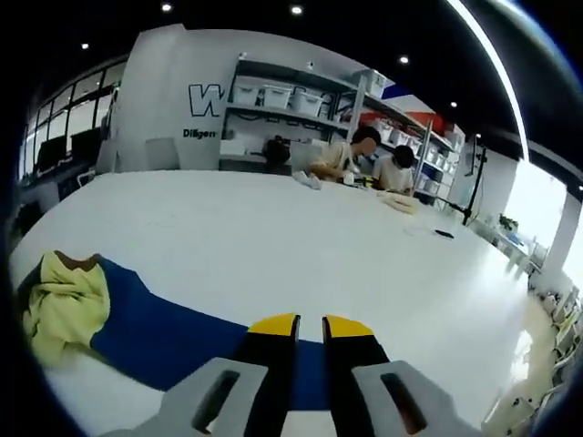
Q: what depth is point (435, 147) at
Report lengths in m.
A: about 3.403 m
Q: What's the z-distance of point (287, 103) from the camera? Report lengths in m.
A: about 1.848 m
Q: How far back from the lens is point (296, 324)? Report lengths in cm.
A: about 9.3 cm
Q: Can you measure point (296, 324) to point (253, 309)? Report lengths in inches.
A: about 6.8 in
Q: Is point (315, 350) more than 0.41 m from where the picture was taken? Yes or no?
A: no
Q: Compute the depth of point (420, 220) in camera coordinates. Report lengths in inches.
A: about 33.0 in
